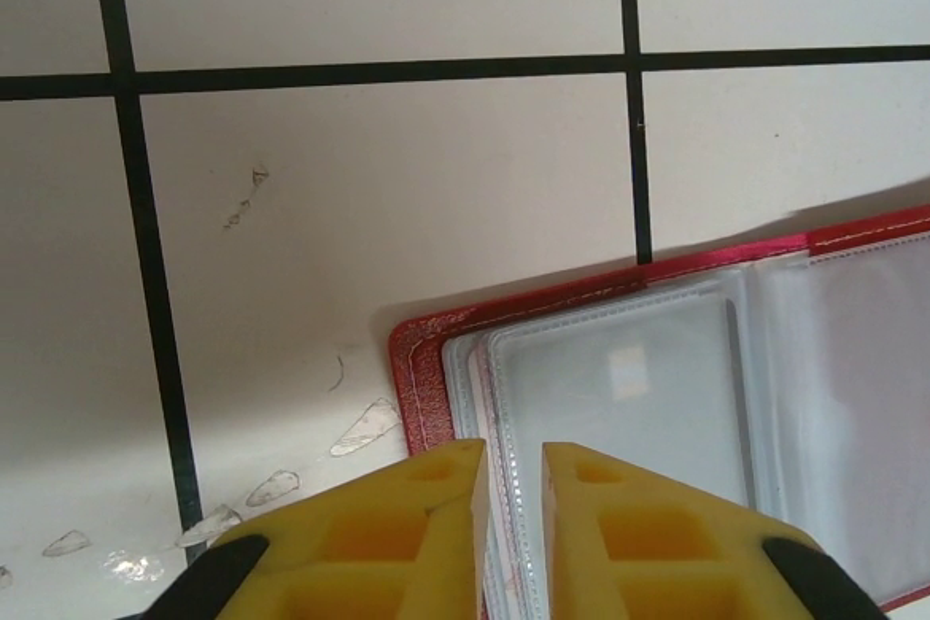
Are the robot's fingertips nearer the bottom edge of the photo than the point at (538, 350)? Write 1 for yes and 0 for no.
1
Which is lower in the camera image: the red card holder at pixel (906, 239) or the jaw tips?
The jaw tips
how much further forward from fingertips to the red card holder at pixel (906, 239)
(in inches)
About 2.8in
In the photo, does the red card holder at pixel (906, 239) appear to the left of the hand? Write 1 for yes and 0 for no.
0
